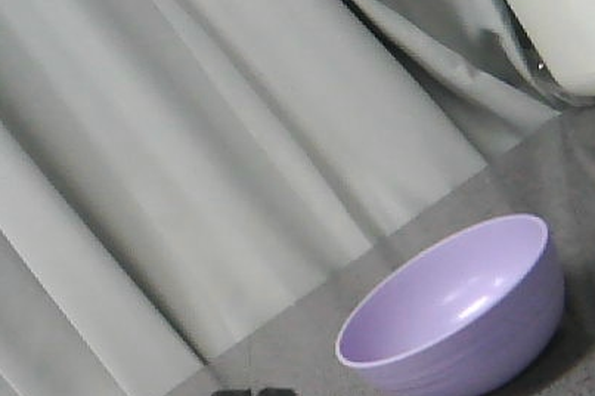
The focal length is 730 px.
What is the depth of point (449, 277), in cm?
45.8
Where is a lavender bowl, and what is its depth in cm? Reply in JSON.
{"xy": [502, 262], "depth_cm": 43.4}
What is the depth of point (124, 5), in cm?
75.2
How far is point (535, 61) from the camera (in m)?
0.76
